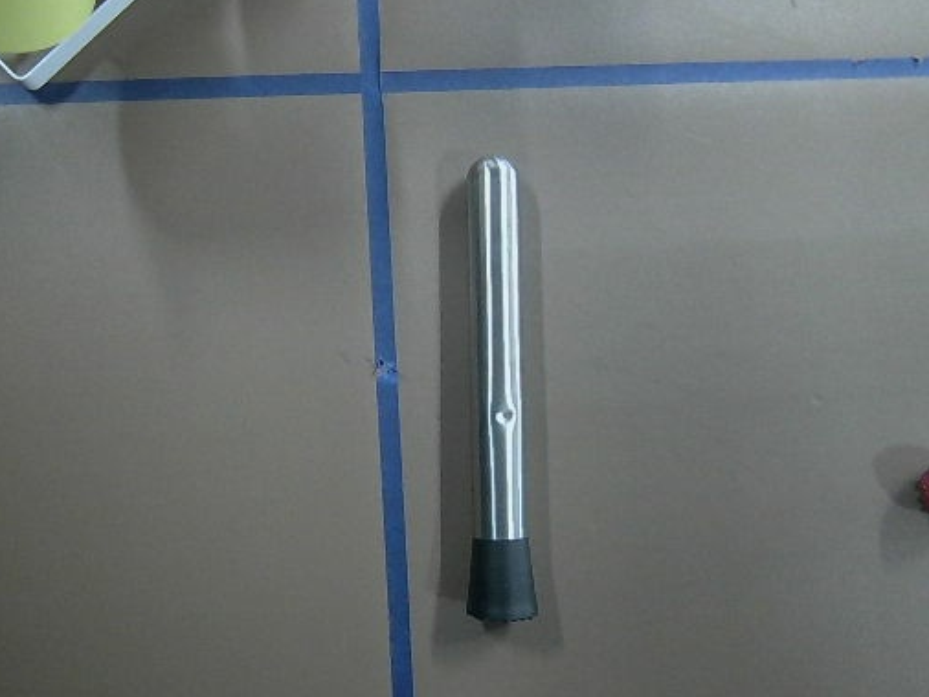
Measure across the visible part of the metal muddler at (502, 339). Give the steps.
Physical size: about 20.5 cm
Edges: (502, 158), (502, 620)
Size in the image = 620 - 158 = 462 px
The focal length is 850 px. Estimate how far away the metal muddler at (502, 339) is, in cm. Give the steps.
Depth = focal length * physical size / size in the image = 850 * 20.5 / 462 = 37.7 cm
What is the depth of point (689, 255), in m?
0.41
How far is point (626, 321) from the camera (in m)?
0.40
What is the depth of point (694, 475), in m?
0.41
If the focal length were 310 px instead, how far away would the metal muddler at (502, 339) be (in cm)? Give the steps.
Depth = focal length * physical size / size in the image = 310 * 20.5 / 462 = 13.8 cm
